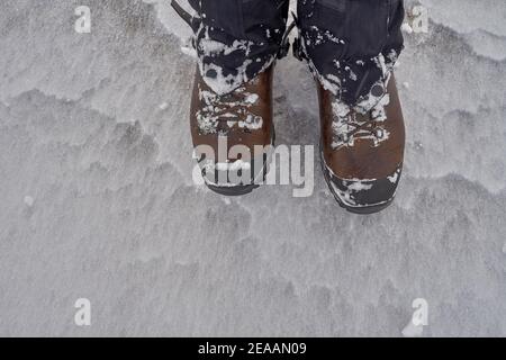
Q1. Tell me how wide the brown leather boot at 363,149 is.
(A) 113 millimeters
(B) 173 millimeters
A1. A

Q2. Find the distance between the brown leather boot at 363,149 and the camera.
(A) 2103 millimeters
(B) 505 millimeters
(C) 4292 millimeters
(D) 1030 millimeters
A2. D

